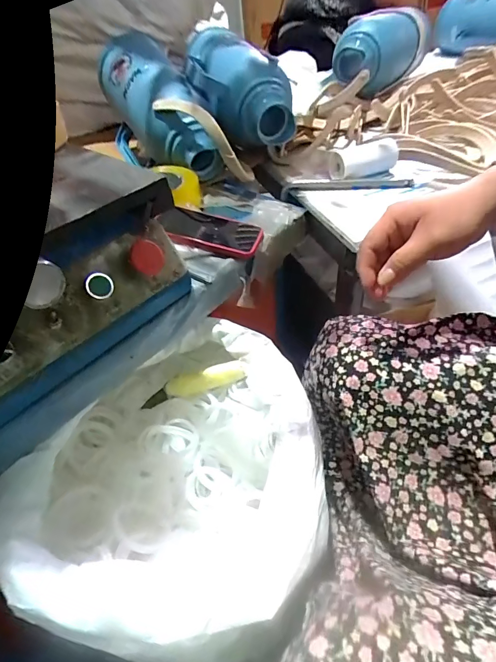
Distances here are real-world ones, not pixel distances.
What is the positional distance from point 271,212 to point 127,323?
32.2 centimetres

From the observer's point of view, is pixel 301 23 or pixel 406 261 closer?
pixel 406 261

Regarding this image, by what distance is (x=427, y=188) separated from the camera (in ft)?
2.074

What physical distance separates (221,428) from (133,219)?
0.980ft

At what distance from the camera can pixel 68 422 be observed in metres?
0.440

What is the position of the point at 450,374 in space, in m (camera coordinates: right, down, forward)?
(0.203, 0.044, 0.377)

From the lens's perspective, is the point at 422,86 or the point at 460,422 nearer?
the point at 460,422

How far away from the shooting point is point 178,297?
50.5 centimetres

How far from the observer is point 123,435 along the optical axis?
1.767ft

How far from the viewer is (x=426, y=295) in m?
0.777

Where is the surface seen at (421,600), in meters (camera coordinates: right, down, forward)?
(0.122, 0.189, 0.264)

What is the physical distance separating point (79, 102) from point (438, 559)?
3.870ft

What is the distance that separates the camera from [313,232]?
0.668 metres

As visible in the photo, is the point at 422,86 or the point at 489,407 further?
the point at 422,86

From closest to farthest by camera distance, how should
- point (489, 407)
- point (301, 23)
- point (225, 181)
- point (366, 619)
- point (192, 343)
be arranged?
point (366, 619)
point (489, 407)
point (192, 343)
point (225, 181)
point (301, 23)

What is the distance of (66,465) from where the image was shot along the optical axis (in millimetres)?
495

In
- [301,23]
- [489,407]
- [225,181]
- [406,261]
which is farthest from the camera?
[301,23]

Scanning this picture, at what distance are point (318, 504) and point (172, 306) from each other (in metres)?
0.300

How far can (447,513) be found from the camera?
39.0cm

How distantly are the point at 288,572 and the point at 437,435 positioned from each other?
19.8 cm

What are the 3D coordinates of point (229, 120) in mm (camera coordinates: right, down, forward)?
(-35, -396, 707)

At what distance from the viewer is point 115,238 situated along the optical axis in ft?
1.475

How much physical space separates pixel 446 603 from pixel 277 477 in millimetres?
182
